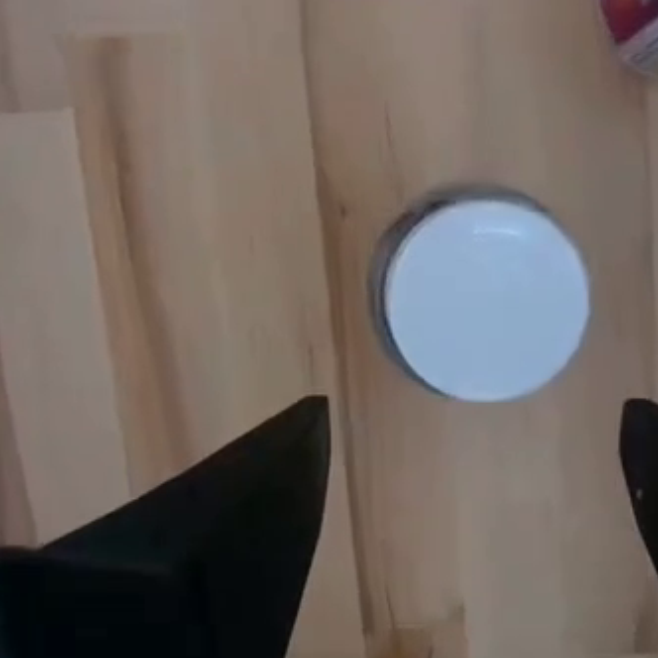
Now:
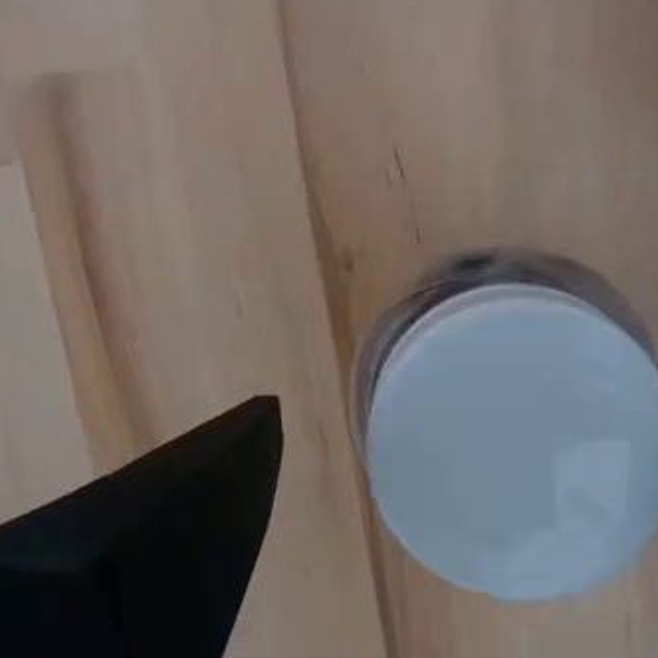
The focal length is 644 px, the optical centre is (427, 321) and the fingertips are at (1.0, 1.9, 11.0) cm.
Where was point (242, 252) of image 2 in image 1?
[256, 196]
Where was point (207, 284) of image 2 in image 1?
[224, 222]
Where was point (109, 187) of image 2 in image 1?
[148, 133]
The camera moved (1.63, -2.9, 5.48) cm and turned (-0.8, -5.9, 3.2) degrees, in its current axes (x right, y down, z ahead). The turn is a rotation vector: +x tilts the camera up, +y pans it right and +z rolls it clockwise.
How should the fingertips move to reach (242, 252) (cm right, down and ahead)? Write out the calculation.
Match in image 1: (256, 196)
Lens distortion: small
Corrected for the turn = (256, 196) rotated by (0.8, 5.9, -3.2) degrees = (318, 197)
Parallax in x = 318 - 242 = 76 px
Pixels from centre = 318 - 427 = -109 px
Depth = (focal length · move right - pixels from centre · move ahead) / parallax = (644 · 1.63 - (-109) · 5.48) / 76 = (1049.72 - (-597.32)) / 76 = 1647.04 / 76 = 21.7 cm
Right of the camera = (x - centre x) · depth / focal length = (242 - 427) · 21.7 / 644 = -6.2 cm
Down from the camera = (y - centre y) · depth / focal length = (252 - 321) · 21.7 / 644 = -2.3 cm
Offset = (right, down, depth) - fingertips = (-6.2, -2.3, 21.7) - (1.0, 1.9, 11.0) = (-7.2, -4.2, 10.7) cm
Between the fingers? no
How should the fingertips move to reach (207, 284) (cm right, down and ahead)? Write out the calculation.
Match in image 1: (224, 222)
Lens distortion: small
Corrected for the turn = (224, 222) rotated by (0.8, 5.9, -3.2) degrees = (289, 225)
Parallax in x = 289 - 207 = 82 px
Pixels from centre = 289 - 427 = -138 px
Depth = (focal length · move right - pixels from centre · move ahead) / parallax = (644 · 1.63 - (-138) · 5.48) / 82 = (1049.72 - (-756.24)) / 82 = 1805.96 / 82 = 22.0 cm
Right of the camera = (x - centre x) · depth / focal length = (207 - 427) · 22.0 / 644 = -7.5 cm
Down from the camera = (y - centre y) · depth / focal length = (284 - 321) · 22.0 / 644 = -1.3 cm
Offset = (right, down, depth) - fingertips = (-7.5, -1.3, 22.0) - (1.0, 1.9, 11.0) = (-8.5, -3.2, 11.0) cm
Between the fingers? no
